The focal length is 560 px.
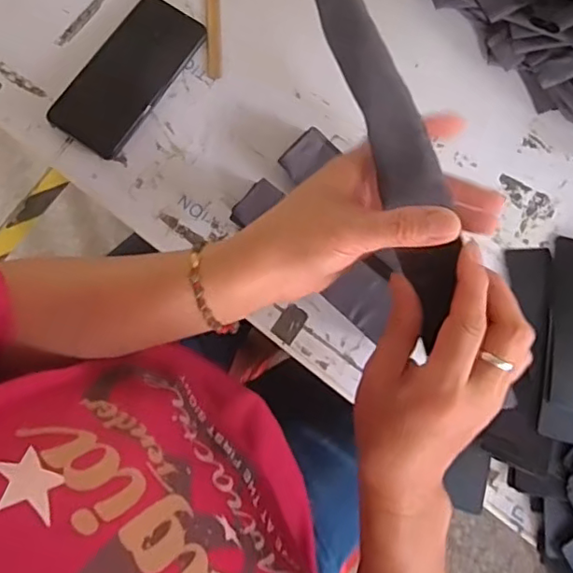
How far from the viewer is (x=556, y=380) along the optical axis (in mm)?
536

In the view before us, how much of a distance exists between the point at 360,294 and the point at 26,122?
0.355 meters

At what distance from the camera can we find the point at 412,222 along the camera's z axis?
1.024 ft

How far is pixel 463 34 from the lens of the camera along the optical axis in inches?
21.42

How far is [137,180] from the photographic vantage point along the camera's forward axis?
52.4 cm

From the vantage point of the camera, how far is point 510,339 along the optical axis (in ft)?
1.087

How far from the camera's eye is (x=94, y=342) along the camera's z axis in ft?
1.205

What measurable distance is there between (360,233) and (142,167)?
0.284m

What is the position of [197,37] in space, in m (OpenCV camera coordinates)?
(-0.090, -0.253, 0.524)

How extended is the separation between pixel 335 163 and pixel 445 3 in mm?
305

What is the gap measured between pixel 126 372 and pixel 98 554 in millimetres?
128

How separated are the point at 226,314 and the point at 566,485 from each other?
35.9 centimetres

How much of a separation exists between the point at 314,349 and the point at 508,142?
27.9 cm

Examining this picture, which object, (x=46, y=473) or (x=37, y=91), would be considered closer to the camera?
(x=46, y=473)

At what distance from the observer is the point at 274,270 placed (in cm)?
33.1

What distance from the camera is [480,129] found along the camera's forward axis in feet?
1.822

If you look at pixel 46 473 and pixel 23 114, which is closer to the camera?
pixel 46 473

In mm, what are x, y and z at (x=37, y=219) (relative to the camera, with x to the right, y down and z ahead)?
(-572, -164, 1274)

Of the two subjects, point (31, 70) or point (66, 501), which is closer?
point (66, 501)

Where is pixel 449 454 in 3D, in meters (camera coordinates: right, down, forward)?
(0.094, 0.090, 0.373)

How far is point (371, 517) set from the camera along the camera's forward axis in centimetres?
38.0
